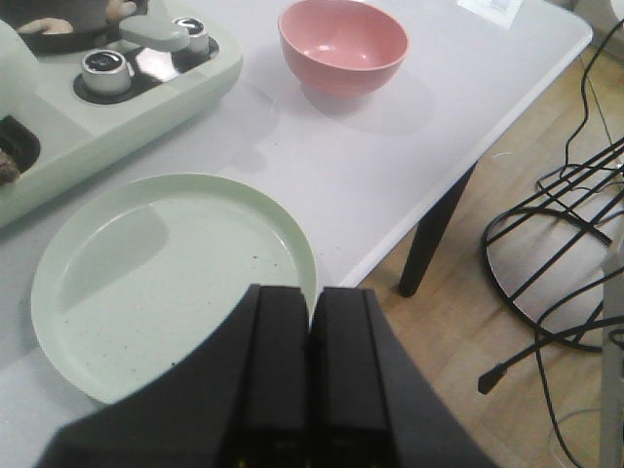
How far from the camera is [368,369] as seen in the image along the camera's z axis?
3.25 inches

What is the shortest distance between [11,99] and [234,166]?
0.181 m

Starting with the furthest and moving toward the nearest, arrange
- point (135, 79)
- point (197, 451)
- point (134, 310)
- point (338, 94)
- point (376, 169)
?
1. point (338, 94)
2. point (376, 169)
3. point (135, 79)
4. point (134, 310)
5. point (197, 451)

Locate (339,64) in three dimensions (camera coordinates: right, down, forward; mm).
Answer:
(30, -164, 534)

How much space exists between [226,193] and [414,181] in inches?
6.97

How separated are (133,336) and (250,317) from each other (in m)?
0.245

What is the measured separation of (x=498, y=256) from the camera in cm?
146.2

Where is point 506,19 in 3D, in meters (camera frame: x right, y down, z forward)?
(0.275, -0.273, 0.684)

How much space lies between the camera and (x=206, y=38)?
419mm

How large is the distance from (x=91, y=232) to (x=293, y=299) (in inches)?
11.43

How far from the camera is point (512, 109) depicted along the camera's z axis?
0.546 m

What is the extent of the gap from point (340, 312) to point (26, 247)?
32.4cm

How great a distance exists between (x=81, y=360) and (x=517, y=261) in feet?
4.573

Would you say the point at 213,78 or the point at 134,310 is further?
the point at 213,78

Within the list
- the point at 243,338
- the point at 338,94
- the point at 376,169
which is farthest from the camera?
the point at 338,94

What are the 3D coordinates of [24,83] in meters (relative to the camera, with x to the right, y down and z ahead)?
(-0.173, -0.077, 0.289)

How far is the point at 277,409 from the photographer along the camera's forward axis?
7.4cm

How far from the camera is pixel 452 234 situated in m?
1.499

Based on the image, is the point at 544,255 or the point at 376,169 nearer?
the point at 376,169

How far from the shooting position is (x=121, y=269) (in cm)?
34.0

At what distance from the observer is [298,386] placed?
3.11 inches

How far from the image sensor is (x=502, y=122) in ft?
1.730

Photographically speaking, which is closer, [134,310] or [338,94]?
[134,310]
